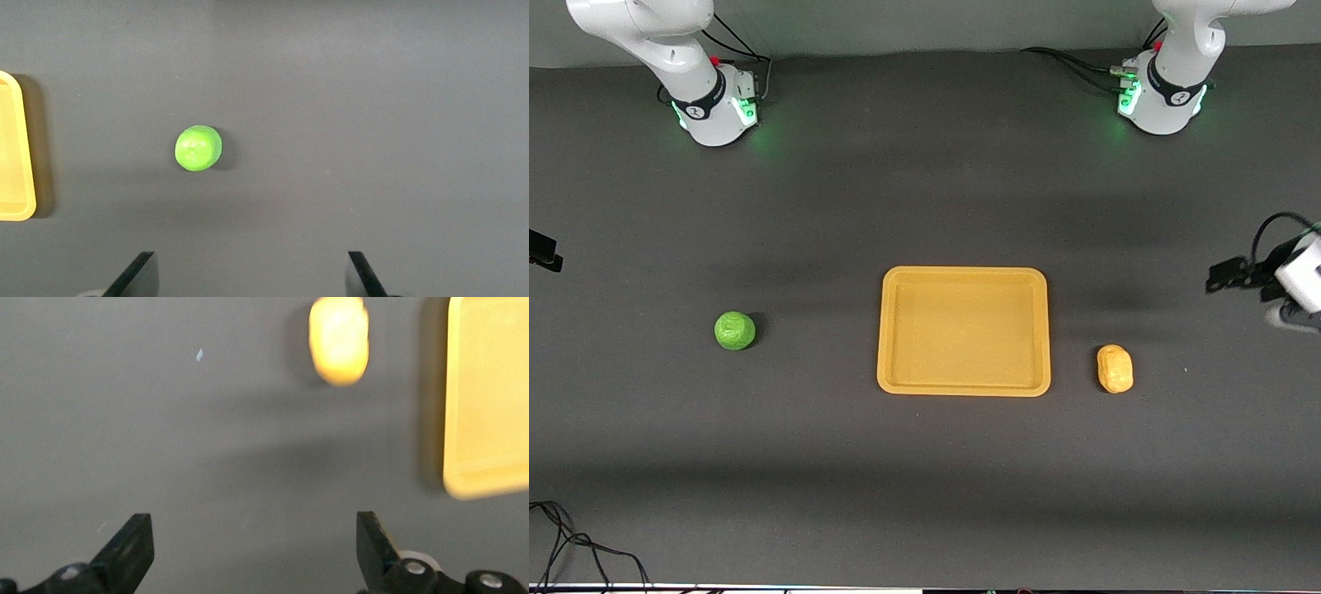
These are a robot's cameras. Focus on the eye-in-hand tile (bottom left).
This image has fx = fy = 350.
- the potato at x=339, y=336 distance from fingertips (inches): 9.1
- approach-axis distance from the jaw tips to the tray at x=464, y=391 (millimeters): 266
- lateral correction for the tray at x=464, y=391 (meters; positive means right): 0.238
